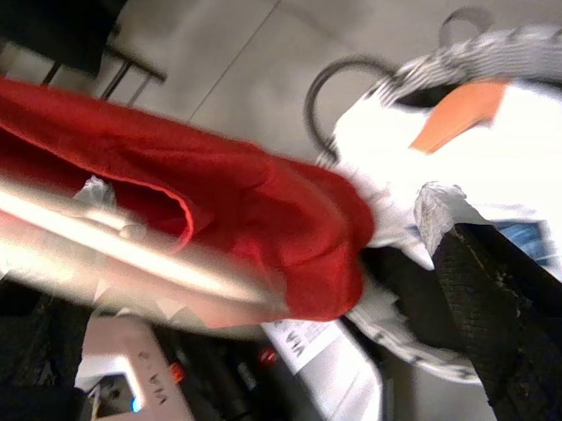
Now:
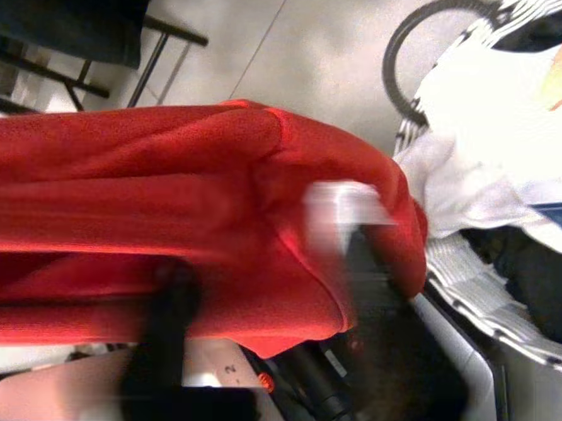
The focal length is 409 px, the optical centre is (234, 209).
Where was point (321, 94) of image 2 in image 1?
[266, 136]
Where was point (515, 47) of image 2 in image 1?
[405, 106]
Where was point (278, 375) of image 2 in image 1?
[189, 369]
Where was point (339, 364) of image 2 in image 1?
[250, 375]
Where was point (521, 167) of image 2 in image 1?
[403, 197]
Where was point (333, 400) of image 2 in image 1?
[238, 402]
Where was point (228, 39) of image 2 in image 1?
[184, 79]
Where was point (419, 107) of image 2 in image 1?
[332, 145]
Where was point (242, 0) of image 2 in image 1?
[202, 47]
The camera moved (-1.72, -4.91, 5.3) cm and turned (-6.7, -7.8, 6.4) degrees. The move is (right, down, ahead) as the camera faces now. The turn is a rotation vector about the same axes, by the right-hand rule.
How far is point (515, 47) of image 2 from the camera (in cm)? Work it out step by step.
Same point in image 1: (405, 106)
Lens distortion: small
Corrected for the turn = (405, 106) rotated by (6.7, 7.8, -6.4) degrees = (467, 20)
Disparity in x = 467 - 515 = -48 px
Pixels from centre = 467 - 234 = 233 px
Depth = (focal length * move right - pixels from centre * move ahead) / disparity = (409 * (-1.72) - 233 * 5.3) / (-48) = (-703.48 - 1234.9) / (-48) = -1938.38 / (-48) = 40.4 cm
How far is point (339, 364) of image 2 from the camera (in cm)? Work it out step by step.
Same point in image 1: (250, 375)
Lens distortion: small
Corrected for the turn = (250, 375) rotated by (6.7, 7.8, -6.4) degrees = (320, 318)
Disparity in y = 318 - 364 = -46 px
Pixels from centre = 318 - 209 = 109 px
Depth = (focal length * move down - pixels from centre * move ahead) / disparity = (409 * (-4.91) - 109 * 5.3) / (-46) = (-2008.19 - 577.7) / (-46) = -2585.89 / (-46) = 56.2 cm
